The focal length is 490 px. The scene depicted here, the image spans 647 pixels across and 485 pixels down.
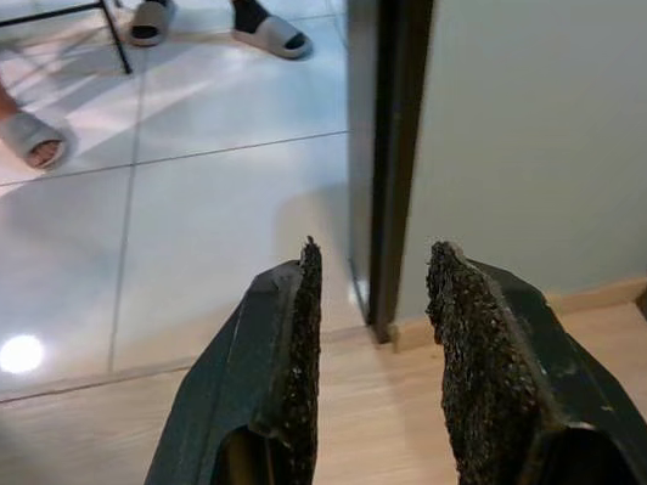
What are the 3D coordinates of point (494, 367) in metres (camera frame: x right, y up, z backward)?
(0.024, -0.018, -0.070)

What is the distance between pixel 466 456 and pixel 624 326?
0.892 m

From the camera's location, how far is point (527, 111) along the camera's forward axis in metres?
0.462

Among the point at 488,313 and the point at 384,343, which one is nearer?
the point at 488,313

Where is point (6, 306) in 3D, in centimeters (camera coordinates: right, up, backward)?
(-56.6, -11.5, -89.1)

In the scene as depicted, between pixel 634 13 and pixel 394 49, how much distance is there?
0.641 ft

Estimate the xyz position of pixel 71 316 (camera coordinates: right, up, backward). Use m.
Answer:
(-0.441, -0.130, -0.872)

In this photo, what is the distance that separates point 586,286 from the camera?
0.796 metres

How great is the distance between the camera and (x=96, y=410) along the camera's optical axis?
0.788m

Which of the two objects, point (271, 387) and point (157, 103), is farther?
point (157, 103)

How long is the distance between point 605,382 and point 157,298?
888 mm

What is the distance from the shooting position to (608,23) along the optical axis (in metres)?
0.398

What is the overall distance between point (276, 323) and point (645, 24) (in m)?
0.472

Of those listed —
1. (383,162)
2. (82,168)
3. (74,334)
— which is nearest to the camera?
(383,162)

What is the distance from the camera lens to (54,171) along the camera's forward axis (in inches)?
43.01

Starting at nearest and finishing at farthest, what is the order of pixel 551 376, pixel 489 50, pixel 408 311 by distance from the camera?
1. pixel 551 376
2. pixel 489 50
3. pixel 408 311

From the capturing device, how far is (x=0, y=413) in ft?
2.635

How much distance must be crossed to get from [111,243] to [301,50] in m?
0.706

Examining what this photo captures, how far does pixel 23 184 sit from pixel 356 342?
2.630 ft

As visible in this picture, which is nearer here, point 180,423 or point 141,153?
point 180,423

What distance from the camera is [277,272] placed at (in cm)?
8.8

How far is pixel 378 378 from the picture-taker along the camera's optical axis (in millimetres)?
781

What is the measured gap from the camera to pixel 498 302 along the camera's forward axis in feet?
0.246
